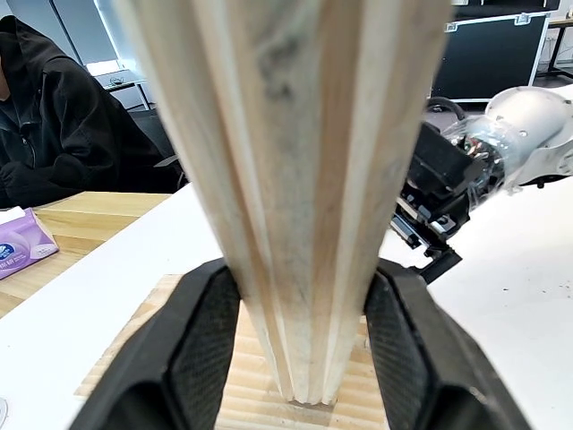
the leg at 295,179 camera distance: 55 mm.
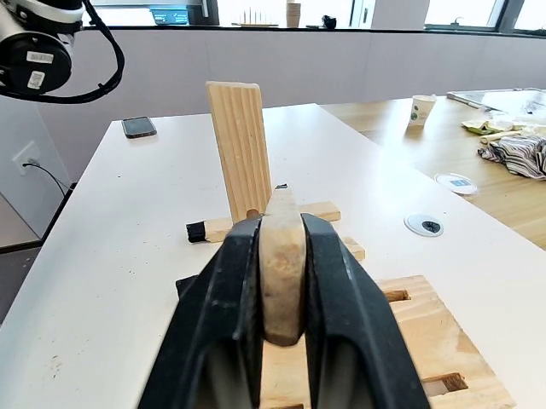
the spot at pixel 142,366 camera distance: 253 mm.
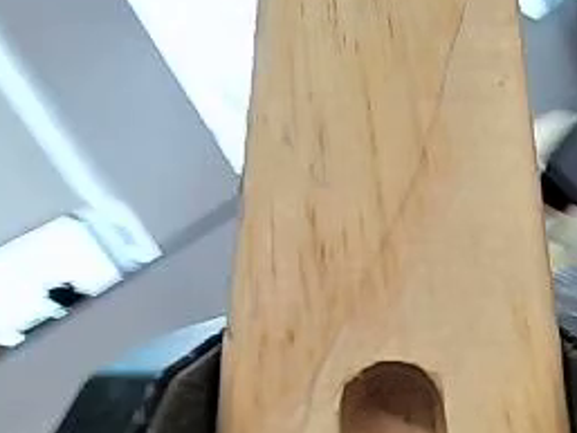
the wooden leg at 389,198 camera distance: 89 mm.
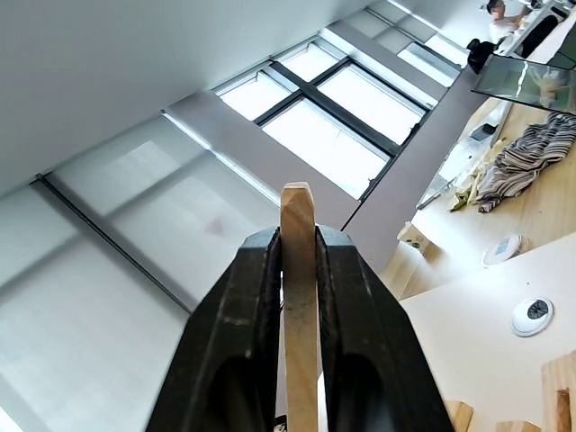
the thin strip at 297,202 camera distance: 95 mm.
